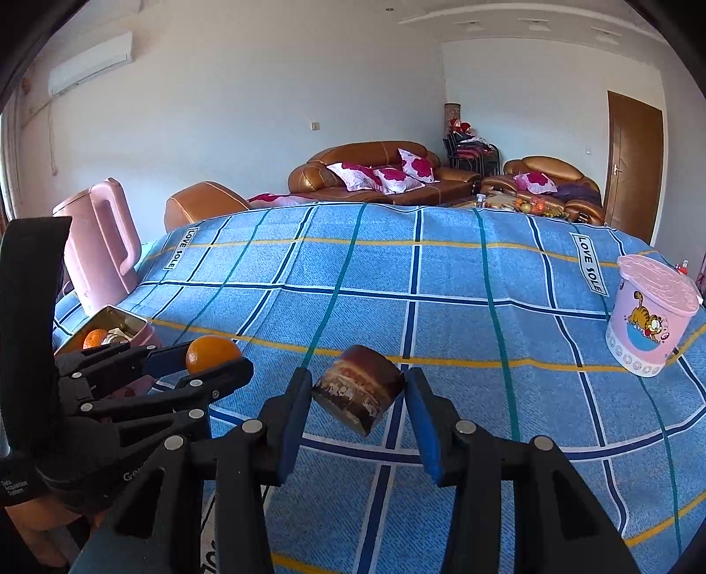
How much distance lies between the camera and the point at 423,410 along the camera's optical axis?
3.36 inches

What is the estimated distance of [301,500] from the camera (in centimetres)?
12.1

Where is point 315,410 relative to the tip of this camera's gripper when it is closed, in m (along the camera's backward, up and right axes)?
(-0.045, -0.036, -0.029)

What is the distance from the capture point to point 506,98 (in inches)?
101.22

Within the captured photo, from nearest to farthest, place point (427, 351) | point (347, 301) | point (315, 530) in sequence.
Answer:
point (315, 530)
point (427, 351)
point (347, 301)

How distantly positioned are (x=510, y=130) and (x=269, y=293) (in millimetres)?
4207

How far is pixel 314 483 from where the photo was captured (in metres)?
0.129

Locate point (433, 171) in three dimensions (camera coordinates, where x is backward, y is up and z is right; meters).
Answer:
(-2.845, 1.569, 0.907)

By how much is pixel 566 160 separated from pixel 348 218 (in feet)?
12.921

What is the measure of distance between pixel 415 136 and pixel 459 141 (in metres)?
0.629

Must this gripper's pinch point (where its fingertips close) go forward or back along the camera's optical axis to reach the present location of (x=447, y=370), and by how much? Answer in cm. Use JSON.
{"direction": "forward", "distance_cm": 5.9}

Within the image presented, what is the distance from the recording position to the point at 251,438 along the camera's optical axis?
6.7cm

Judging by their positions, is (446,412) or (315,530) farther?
(315,530)

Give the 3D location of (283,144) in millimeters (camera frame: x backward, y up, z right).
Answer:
(-2204, 1526, -697)

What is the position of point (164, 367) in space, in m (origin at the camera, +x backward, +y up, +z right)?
(-0.144, -0.042, -0.127)

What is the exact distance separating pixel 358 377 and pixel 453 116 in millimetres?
4601

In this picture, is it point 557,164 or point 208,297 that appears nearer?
point 208,297

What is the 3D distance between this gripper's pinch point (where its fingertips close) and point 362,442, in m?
0.052

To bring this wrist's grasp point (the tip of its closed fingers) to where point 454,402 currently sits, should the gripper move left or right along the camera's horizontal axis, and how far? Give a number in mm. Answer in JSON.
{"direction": "right", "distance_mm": 65}

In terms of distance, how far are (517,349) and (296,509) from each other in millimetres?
197

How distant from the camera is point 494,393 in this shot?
0.540 ft

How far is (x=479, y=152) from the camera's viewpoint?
2921mm

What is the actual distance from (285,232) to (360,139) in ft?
9.641

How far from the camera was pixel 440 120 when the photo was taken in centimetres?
333.9

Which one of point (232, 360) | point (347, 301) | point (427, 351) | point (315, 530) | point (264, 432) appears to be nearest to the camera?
point (264, 432)

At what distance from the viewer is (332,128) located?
243.6cm
